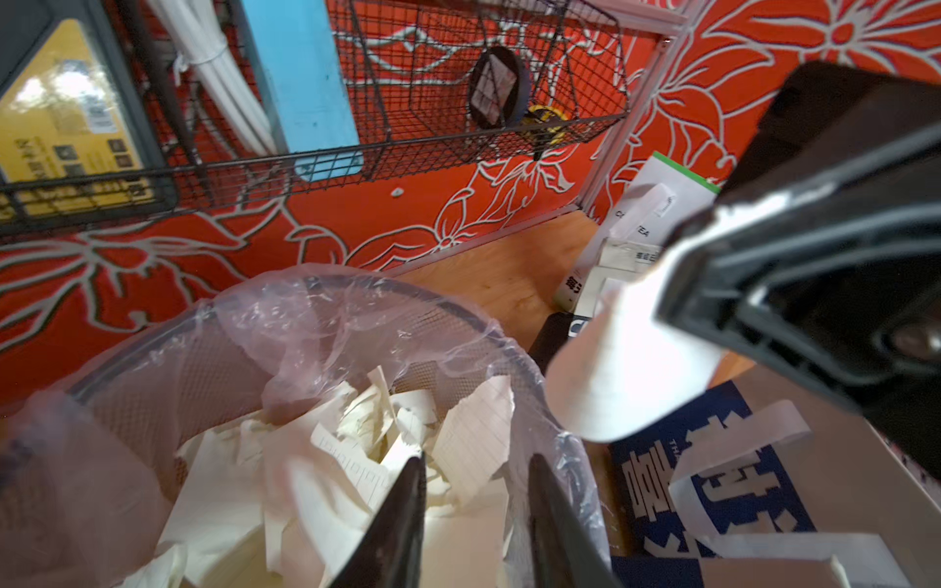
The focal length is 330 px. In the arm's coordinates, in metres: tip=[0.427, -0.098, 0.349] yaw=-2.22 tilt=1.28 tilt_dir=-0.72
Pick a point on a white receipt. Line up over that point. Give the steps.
White receipt: at (472, 446)
Spot straight below the gripper: (427, 552)
Error right in the picture ≈ 0.021 m
Error up in the picture ≈ 0.047 m
Picture right, in the arm's axes = (cos(yaw), sin(yaw)) = (cos(-2.22), sin(-2.22)) = (-0.605, -0.797)
Picture up, in the arm's axes = (-sin(yaw), cos(yaw)) = (0.797, -0.605)
Move = error right * picture right + error up * picture up = 0.021 * (-0.605, -0.797) + 0.047 * (0.797, -0.605) = (0.025, -0.045) m
Target = tip + move = (0.427, -0.098) + (0.025, -0.045) = (0.452, -0.143) m
Distance to move = sqrt(0.025^2 + (-0.045)^2) = 0.051 m
Already lined up (within 0.02 m)? 0.051 >= 0.02, so no
